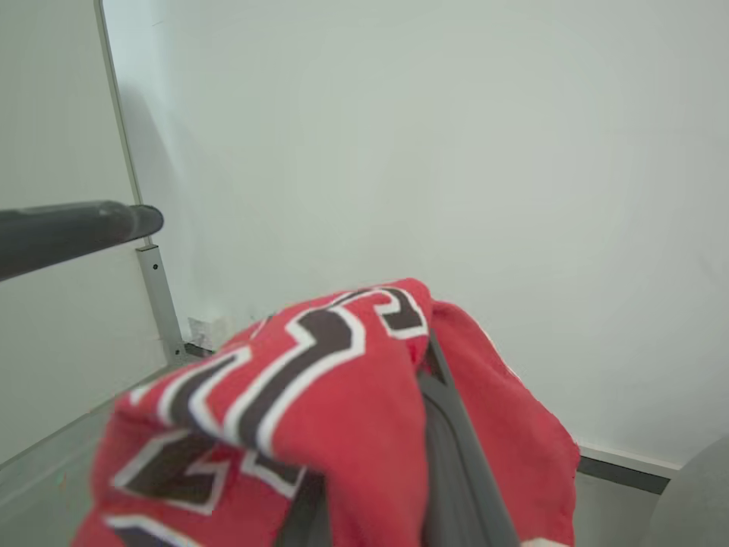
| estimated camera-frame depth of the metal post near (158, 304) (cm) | 89.4 |
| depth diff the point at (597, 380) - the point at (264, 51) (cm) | -14.0 |
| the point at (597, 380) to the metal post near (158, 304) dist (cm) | 93.1 |
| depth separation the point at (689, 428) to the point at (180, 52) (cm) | 29.7 |
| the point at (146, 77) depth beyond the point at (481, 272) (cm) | 26.0 |
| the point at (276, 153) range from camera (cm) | 78.3 |
